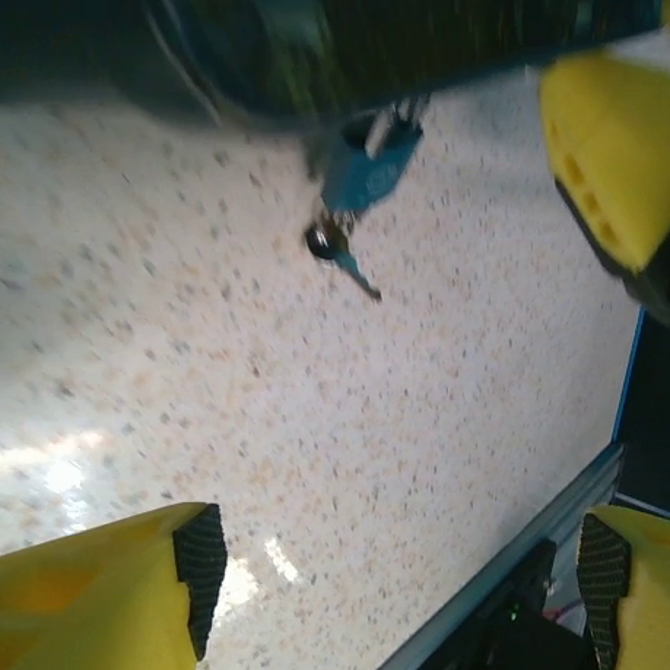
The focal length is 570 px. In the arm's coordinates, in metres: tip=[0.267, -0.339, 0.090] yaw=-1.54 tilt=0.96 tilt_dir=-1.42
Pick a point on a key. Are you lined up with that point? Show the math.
Key: at (326, 241)
Going straight down, the gripper lands at: (131, 398)
Gap right in the picture: about 0.067 m
Gap up in the picture: about 0.027 m
Picture right, in the arm's axes = (cos(yaw), sin(yaw)) = (cos(-1.54), sin(-1.54)) = (0.031, -1.000)
Picture up, in the arm's axes = (-sin(yaw), cos(yaw)) = (1.000, 0.031)
Move = gap right * picture right + gap up * picture up = 0.067 * (0.031, -1.000) + 0.027 * (1.000, 0.031) = (0.029, -0.066) m
Target = tip + move = (0.267, -0.339) + (0.029, -0.066) = (0.296, -0.405) m
Length of the move = sqrt(0.029^2 + (-0.066)^2) = 0.072 m
Lined up (within 0.02 m)? 0.072 >= 0.02, so no
